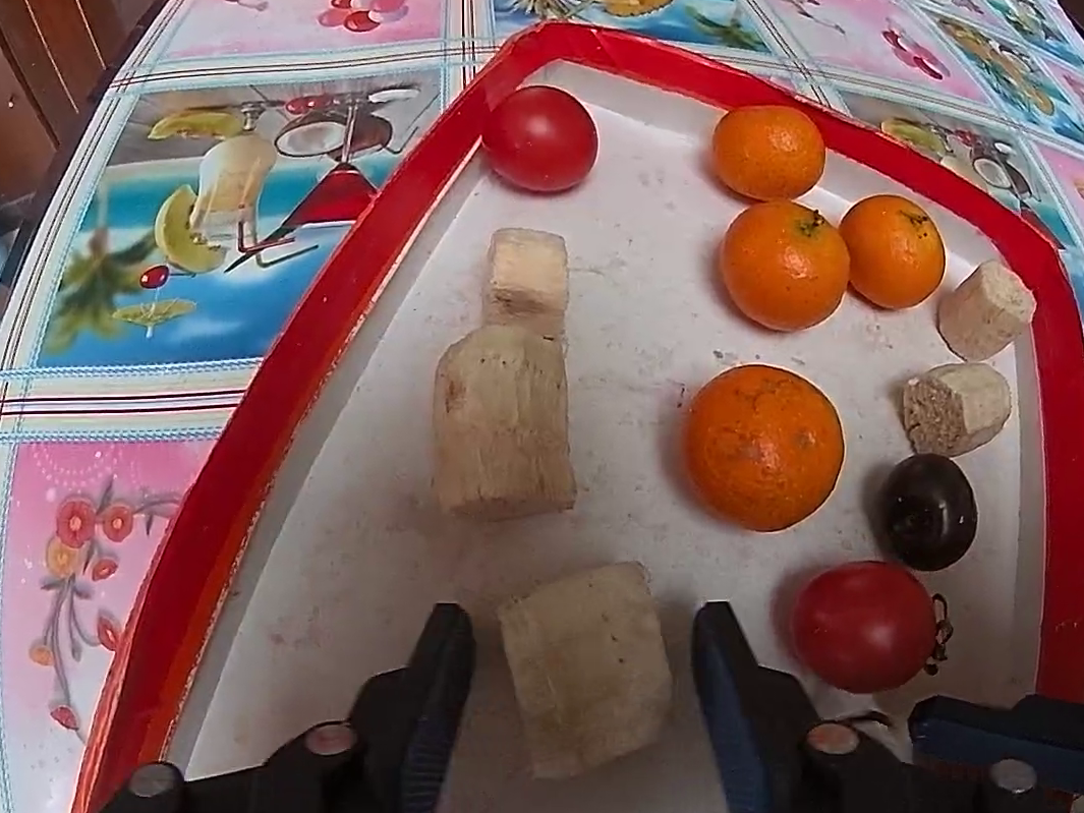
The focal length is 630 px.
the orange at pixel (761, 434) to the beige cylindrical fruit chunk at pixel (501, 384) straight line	5 cm
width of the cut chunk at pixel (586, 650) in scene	3 cm
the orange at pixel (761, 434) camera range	12 cm
